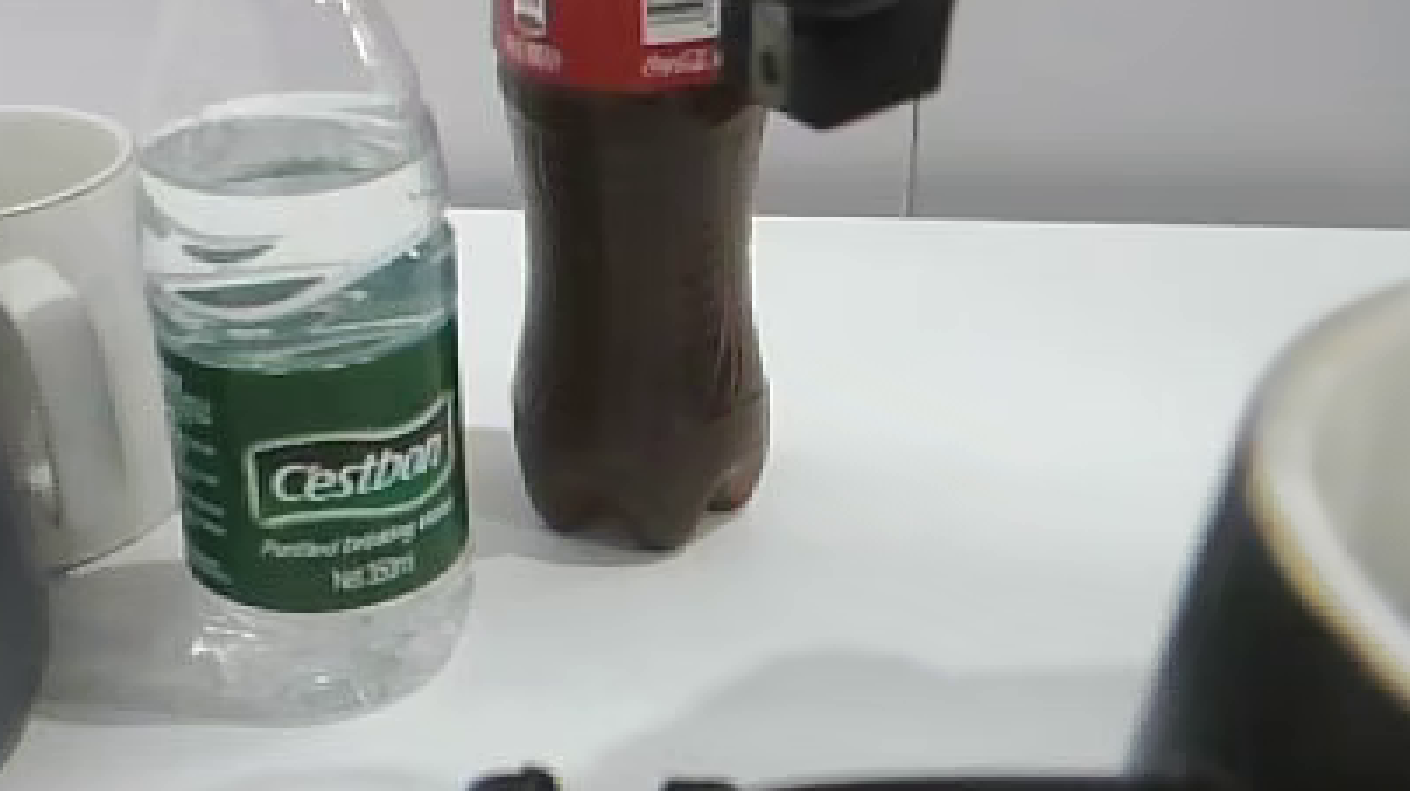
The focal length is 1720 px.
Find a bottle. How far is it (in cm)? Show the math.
Location: (295, 180)
Edges: (164, 355), (456, 329)
Size in the image = sqrt((456 - 164)^2 + (355 - 329)^2) = 293 px
Actual size ≈ 5.5 cm
Depth = focal length * actual size / size in the image = 1720 * 5.5 / 293 = 32.3 cm
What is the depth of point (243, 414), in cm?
31.5
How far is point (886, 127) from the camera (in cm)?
59.7
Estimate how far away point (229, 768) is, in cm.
33.4
